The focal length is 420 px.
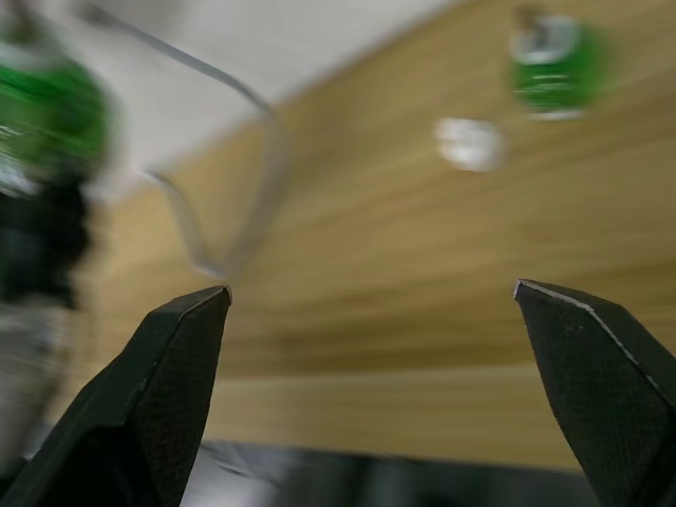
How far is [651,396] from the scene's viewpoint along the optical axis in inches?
2.37

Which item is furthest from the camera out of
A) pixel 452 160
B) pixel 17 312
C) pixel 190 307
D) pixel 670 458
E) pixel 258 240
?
pixel 258 240

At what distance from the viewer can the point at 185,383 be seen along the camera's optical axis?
0.074m

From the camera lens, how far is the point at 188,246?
1.629 feet

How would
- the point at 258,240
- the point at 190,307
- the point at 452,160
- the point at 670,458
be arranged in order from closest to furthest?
the point at 670,458
the point at 190,307
the point at 452,160
the point at 258,240

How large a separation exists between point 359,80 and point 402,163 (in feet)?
0.331

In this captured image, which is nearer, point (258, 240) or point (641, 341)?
point (641, 341)

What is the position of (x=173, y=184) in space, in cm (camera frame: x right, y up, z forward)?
(-21.0, 8.9, 53.2)

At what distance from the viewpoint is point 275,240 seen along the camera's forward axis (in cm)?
41.5

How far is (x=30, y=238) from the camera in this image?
0.666 feet

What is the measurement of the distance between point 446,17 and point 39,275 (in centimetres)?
34.7

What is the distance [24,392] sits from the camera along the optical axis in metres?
0.248

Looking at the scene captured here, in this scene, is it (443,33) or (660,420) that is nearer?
(660,420)

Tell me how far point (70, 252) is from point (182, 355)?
18.9cm

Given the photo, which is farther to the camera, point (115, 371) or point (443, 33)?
point (443, 33)

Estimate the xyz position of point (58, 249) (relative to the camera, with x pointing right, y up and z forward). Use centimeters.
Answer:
(-14.6, 0.2, 21.4)

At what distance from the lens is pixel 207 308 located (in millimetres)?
88

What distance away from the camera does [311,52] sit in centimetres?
38.2

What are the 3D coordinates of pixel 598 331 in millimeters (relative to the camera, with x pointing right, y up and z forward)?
(46, -14, 71)

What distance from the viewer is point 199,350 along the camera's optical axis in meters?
0.081

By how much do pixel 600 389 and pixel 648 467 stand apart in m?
0.013

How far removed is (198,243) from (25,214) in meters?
0.290

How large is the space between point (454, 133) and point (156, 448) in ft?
0.995
